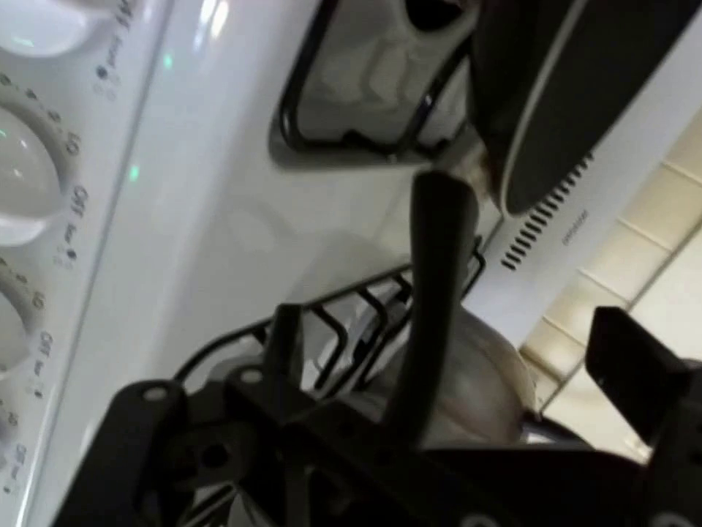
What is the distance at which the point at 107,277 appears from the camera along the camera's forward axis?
205 mm

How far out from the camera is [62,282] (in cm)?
20.8

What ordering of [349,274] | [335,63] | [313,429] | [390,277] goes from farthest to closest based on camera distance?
[390,277] → [349,274] → [335,63] → [313,429]

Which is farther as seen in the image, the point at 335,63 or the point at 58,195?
the point at 335,63

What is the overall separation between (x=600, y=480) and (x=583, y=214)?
0.605 meters

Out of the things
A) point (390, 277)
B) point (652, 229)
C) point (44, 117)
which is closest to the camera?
point (44, 117)

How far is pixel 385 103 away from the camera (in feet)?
0.872

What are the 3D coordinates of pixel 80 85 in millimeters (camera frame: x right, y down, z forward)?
(-88, -58, 174)

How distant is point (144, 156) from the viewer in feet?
0.600

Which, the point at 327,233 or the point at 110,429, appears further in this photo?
the point at 327,233

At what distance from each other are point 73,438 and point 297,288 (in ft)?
0.427

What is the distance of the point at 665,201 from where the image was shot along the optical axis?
2.184 feet

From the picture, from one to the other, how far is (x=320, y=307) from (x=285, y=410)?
23.4 cm

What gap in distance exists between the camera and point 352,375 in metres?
0.408

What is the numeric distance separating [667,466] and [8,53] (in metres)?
0.207

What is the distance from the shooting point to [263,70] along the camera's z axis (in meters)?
0.177

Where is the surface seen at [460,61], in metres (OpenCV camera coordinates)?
(0.063, -0.117, 0.312)

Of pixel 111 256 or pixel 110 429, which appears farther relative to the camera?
pixel 111 256

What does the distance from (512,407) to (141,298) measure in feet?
1.204

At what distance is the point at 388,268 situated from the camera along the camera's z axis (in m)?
0.408

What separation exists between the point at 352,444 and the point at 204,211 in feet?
0.428

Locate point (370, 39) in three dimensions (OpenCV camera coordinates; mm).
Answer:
(8, -95, 228)

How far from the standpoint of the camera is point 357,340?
1.365ft
